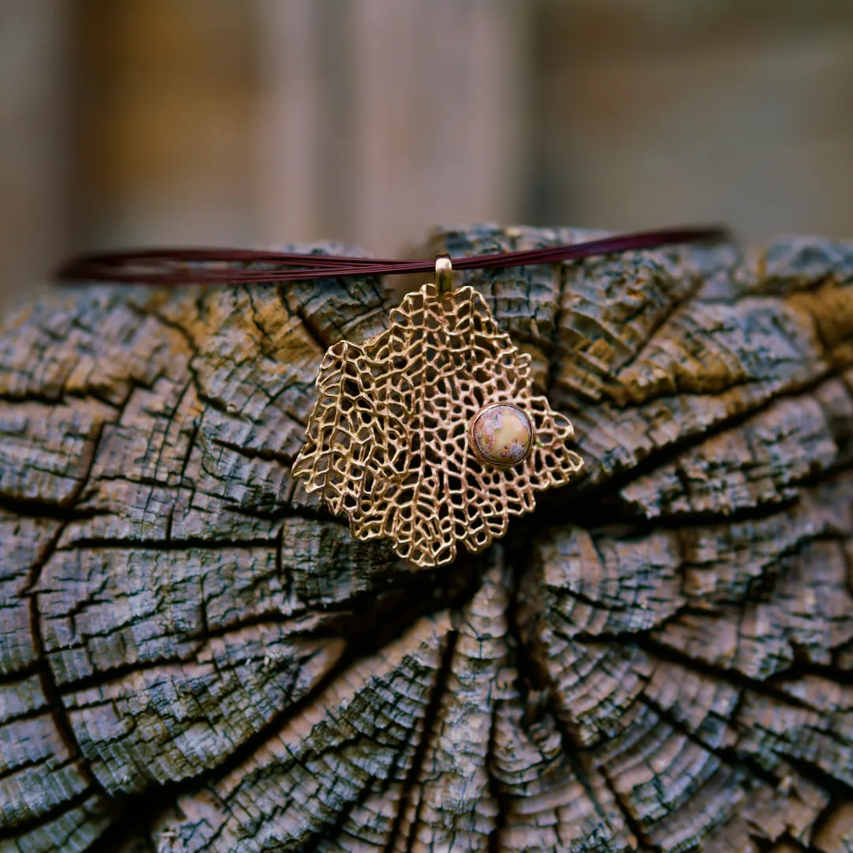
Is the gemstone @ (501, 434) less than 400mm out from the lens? yes
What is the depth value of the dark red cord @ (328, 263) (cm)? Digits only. 18.5
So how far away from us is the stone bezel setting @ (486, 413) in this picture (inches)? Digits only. 7.0
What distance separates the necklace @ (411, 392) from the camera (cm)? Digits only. 18.1
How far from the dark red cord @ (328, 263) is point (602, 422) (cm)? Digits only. 5.7
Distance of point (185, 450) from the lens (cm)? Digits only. 18.4
